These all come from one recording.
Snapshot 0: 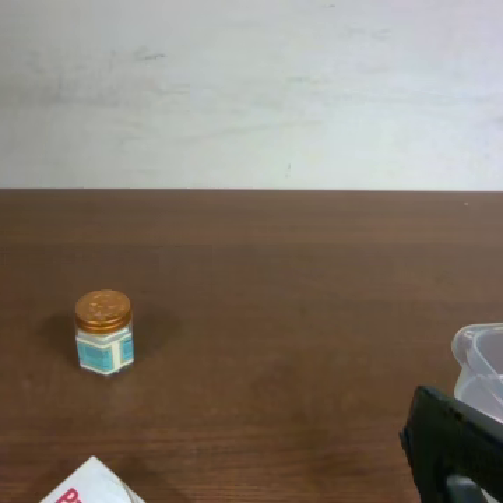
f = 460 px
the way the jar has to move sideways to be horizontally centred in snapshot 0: right.
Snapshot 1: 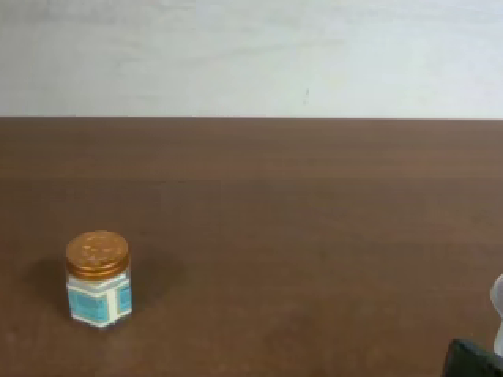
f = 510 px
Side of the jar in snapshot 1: left.
